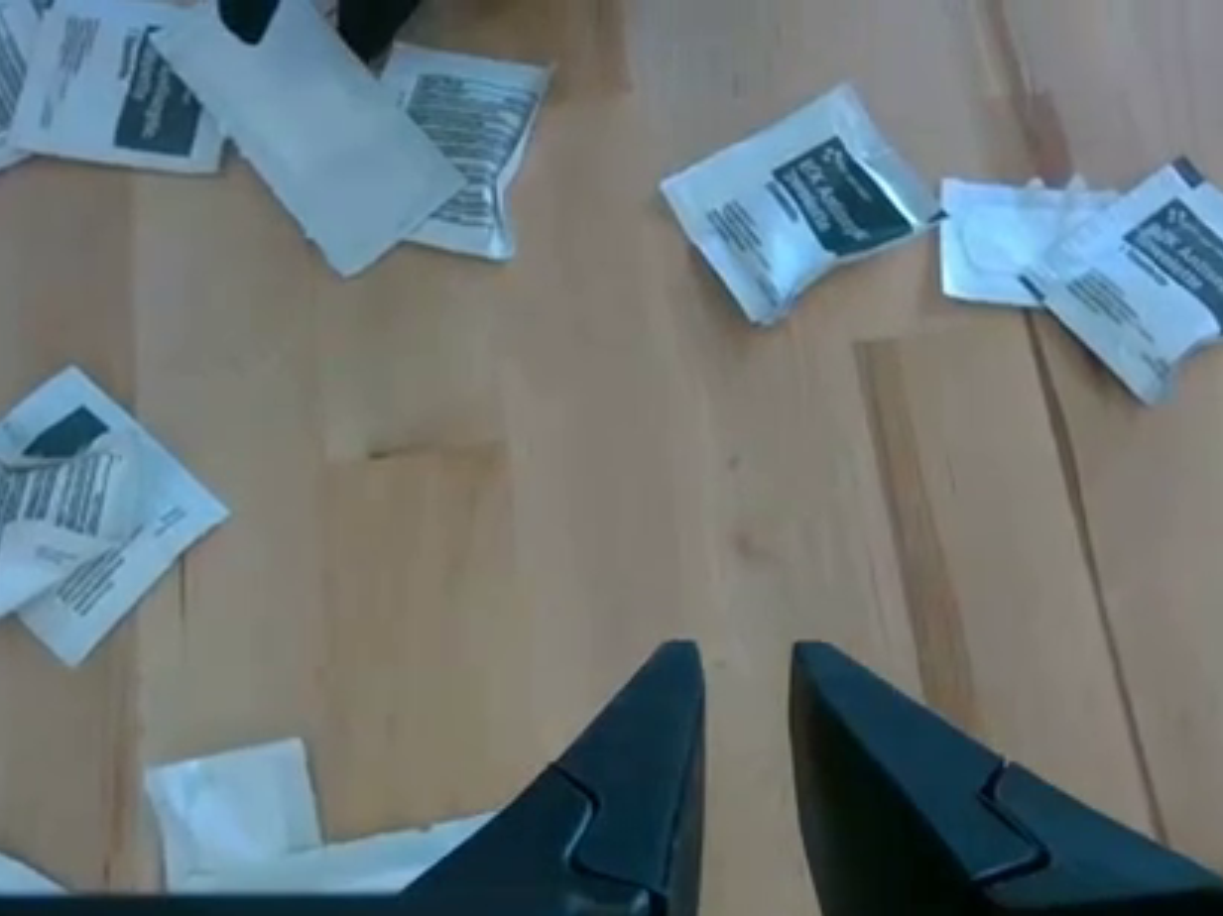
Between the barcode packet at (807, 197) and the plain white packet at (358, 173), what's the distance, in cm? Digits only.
11.6

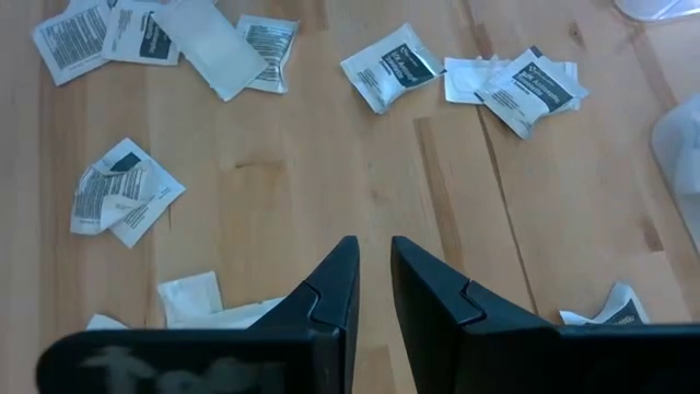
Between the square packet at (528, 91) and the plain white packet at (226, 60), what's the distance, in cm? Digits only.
20.7

